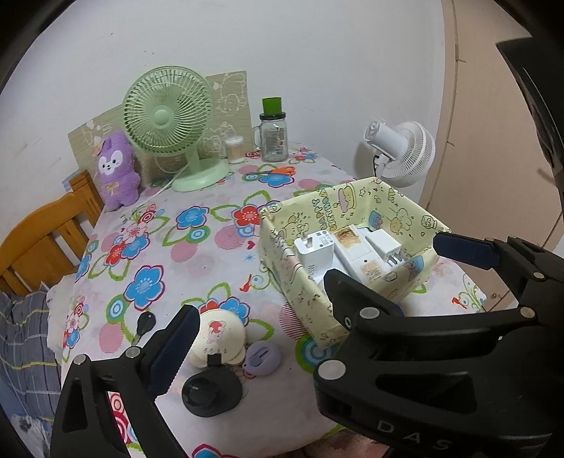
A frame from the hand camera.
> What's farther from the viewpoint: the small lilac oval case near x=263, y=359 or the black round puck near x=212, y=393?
small lilac oval case
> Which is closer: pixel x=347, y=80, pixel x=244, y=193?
pixel x=244, y=193
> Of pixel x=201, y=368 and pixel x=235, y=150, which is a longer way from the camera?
pixel x=235, y=150
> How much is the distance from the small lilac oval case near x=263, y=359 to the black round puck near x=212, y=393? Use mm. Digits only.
68
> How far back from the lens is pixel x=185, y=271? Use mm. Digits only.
316
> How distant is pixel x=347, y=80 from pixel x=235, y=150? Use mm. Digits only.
503
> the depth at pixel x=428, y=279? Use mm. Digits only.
276
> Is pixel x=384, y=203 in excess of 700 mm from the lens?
no
